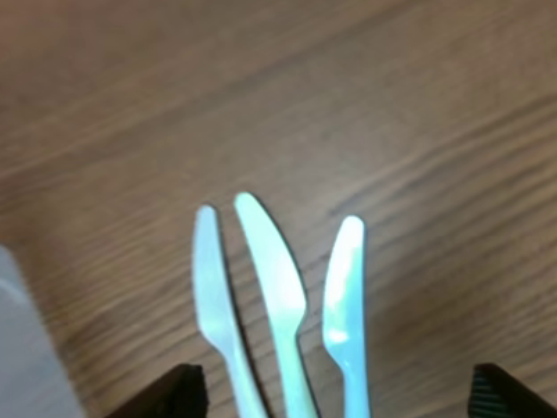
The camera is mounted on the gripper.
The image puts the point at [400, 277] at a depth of 23.4 cm.
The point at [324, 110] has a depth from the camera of 25.2 cm.
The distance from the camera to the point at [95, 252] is 27.4 cm.
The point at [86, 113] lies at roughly 28.4 cm from the camera.
